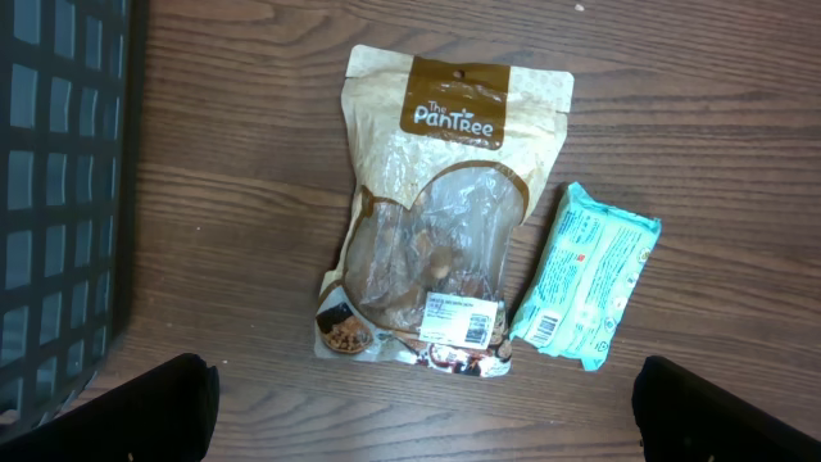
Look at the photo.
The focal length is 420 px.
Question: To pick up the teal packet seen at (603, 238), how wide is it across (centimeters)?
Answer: 7.2 cm

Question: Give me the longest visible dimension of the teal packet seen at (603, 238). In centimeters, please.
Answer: 11.8 cm

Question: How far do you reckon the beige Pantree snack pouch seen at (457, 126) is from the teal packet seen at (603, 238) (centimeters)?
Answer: 12.9 cm

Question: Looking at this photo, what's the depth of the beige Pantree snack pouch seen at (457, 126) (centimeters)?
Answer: 28.0 cm

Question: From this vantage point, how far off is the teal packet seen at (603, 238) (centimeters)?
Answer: 29.2 cm

